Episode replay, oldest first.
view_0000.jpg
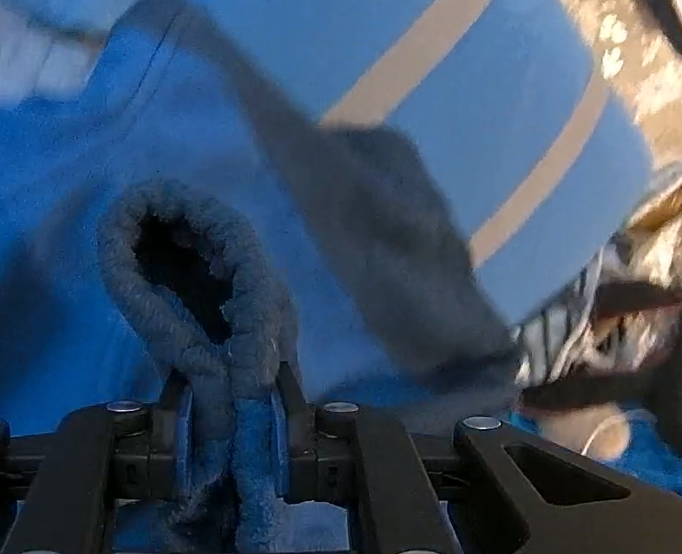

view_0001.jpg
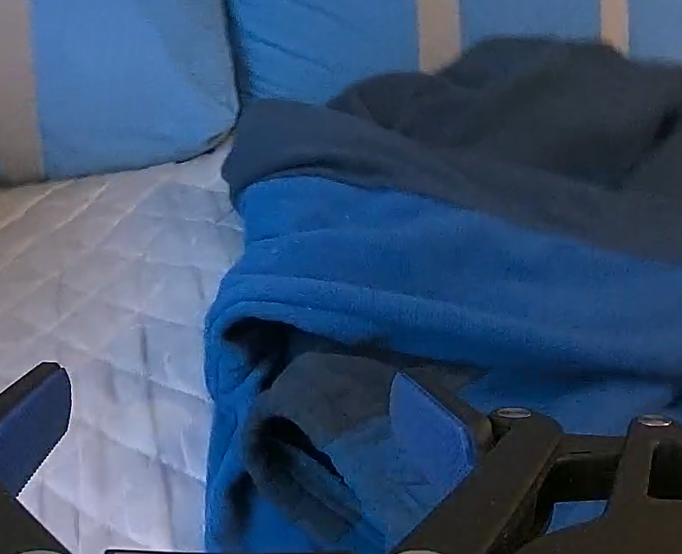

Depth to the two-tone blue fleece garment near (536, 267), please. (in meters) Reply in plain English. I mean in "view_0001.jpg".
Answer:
About 0.361 m.
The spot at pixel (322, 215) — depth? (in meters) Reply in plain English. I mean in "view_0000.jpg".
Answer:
Maybe 0.426 m.
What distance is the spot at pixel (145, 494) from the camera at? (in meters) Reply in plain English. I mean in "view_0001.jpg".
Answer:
0.301 m.
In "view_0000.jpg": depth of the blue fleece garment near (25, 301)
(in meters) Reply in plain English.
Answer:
0.199 m or so.
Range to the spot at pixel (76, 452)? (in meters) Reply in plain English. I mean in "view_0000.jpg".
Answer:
About 0.082 m.
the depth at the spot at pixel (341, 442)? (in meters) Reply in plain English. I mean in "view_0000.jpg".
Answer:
Estimated at 0.104 m.
